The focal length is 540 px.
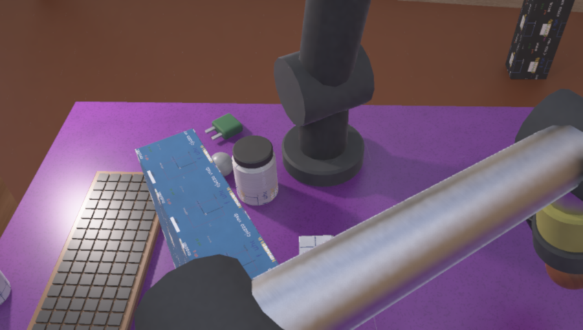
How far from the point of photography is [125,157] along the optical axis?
0.93 metres

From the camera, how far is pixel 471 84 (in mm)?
2482

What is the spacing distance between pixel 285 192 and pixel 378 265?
20.75 inches

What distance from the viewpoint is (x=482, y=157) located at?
89.0cm

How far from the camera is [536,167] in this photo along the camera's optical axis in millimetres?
414

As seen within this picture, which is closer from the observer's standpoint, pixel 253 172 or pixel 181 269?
pixel 181 269

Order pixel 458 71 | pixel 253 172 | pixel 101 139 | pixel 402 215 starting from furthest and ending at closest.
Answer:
pixel 458 71, pixel 101 139, pixel 253 172, pixel 402 215

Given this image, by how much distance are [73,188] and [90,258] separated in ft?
0.56

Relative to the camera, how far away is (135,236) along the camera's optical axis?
0.79 meters

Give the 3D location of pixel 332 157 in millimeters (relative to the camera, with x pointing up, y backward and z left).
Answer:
(11, -850, -64)

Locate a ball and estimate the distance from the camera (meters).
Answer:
(223, 163), 0.855 meters

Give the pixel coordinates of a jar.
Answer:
[255,170]

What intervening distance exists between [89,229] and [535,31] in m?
2.13

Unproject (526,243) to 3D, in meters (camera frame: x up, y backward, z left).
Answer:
(-0.111, -0.767, -0.334)

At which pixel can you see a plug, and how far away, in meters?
(225,127), 0.937 meters

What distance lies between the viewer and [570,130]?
0.45m

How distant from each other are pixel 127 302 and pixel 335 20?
0.45 m

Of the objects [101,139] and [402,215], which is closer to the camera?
[402,215]

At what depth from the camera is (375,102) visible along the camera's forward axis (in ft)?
7.93

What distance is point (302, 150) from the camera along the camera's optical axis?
2.822ft
